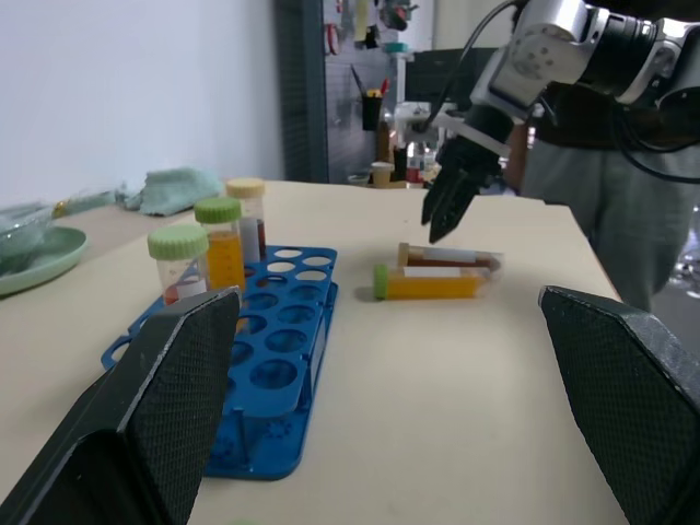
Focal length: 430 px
Which is farther out, the surface at (x=214, y=482) or the surface at (x=626, y=190)? -> surface at (x=626, y=190)
Which is farther out, the surface at (x=574, y=244) or the surface at (x=287, y=380)? -> surface at (x=574, y=244)
Which is farther out, the surface at (x=177, y=177) or the surface at (x=528, y=57)? -> surface at (x=177, y=177)
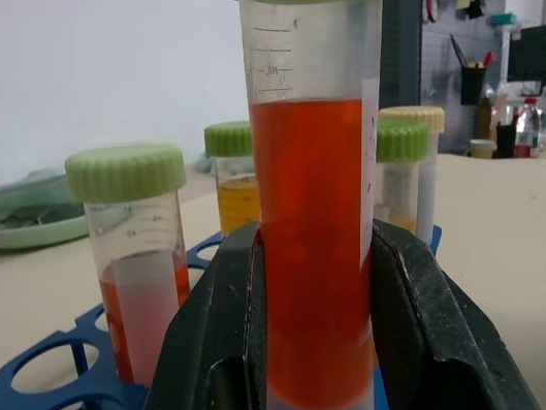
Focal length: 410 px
Which is farther out, the surface at (x=25, y=196) or the surface at (x=331, y=33)? -> surface at (x=25, y=196)
Which is farther out, the surface at (x=389, y=279) or the surface at (x=368, y=400)? -> surface at (x=368, y=400)
Which is farther out, the surface at (x=276, y=146) or the surface at (x=121, y=257)? -> surface at (x=121, y=257)
